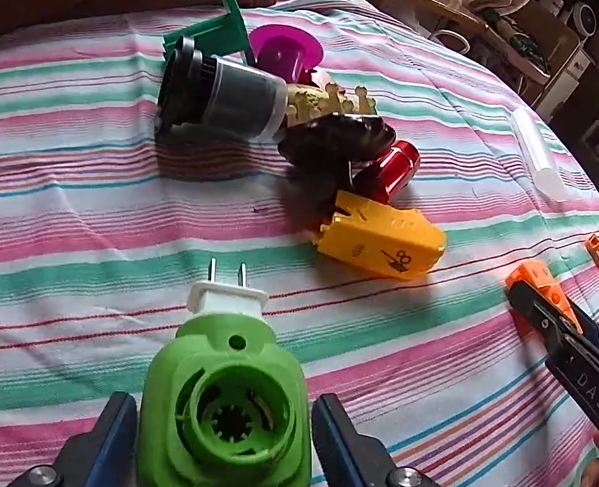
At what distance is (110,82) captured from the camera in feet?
0.730

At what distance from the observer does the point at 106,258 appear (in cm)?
14.6

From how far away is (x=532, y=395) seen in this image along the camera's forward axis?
188mm

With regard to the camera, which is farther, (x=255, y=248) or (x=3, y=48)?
(x=3, y=48)

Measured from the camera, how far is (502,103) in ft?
1.625

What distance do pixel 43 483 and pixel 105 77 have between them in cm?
25.1

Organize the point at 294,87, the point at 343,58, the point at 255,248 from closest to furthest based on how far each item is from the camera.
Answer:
the point at 255,248 → the point at 294,87 → the point at 343,58

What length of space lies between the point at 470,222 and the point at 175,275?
0.211m

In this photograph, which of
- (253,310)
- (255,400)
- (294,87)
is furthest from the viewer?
(294,87)

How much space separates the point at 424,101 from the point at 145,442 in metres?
0.381

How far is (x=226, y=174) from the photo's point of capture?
0.660ft

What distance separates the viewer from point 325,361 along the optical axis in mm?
155

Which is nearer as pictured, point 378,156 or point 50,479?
point 50,479

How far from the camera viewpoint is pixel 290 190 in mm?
210

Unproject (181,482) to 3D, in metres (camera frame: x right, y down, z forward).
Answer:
(-0.026, 0.055, 0.074)

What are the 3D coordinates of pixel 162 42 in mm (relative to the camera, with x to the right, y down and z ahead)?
(-103, -170, 275)

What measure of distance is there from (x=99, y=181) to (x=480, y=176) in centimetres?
29.7

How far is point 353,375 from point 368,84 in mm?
278

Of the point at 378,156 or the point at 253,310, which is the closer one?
the point at 253,310

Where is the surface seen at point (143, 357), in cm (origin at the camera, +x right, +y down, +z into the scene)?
(-5.6, 4.1, 12.7)

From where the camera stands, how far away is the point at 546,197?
37.2 centimetres

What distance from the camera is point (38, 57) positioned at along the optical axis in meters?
0.220

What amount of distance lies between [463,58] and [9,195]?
68.3 cm
